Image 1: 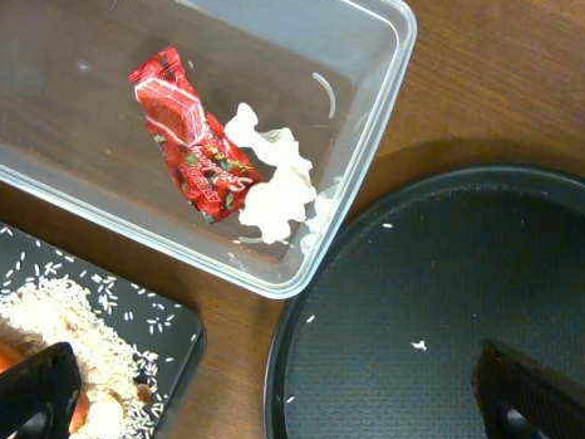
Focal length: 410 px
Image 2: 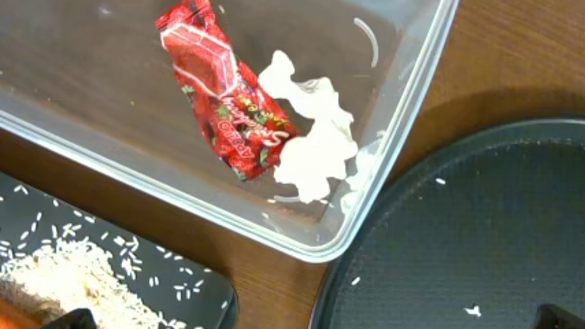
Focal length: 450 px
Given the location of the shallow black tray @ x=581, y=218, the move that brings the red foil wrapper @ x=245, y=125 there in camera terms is 0.246 metres to the right, 0.067 metres down and 0.013 metres forward.
